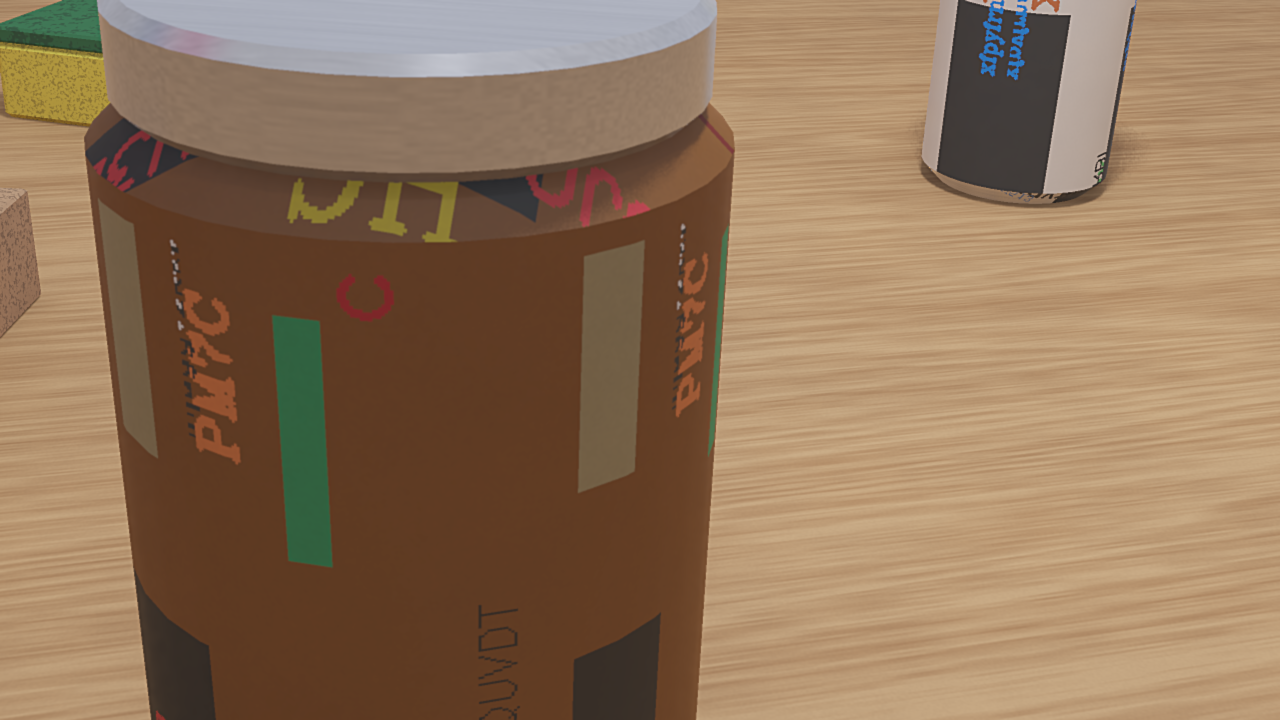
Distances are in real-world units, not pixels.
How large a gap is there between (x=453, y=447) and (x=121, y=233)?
0.158ft

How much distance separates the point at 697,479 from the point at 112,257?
0.08m

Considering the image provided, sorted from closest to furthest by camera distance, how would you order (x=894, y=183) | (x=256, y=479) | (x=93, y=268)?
(x=256, y=479) < (x=93, y=268) < (x=894, y=183)

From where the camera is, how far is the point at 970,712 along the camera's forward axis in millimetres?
297

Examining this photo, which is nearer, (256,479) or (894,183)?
(256,479)

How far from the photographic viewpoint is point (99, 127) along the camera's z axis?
20.4 centimetres

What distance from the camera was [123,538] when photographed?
1.115 ft

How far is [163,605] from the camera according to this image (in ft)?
0.71

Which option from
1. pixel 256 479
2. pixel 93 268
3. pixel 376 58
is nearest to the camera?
pixel 376 58

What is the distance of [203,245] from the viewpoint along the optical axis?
183mm

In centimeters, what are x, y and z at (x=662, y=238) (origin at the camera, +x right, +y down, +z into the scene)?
(0.3, -1.5, 19.4)

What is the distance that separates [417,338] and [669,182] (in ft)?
0.12

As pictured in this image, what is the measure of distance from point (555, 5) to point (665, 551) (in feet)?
0.24

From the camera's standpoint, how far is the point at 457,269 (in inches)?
7.08

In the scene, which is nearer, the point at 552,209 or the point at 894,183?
the point at 552,209

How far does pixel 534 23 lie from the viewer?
18.8 centimetres

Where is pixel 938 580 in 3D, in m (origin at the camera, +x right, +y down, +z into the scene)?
(0.064, 0.047, 0.338)

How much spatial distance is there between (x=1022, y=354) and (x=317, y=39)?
0.30m

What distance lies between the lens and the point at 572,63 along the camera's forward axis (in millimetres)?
179

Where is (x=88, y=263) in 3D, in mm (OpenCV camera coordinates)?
(-165, -29, 475)

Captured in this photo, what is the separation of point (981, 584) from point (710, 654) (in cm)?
6.5

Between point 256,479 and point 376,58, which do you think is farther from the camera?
point 256,479

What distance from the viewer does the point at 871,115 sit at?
2.123 ft
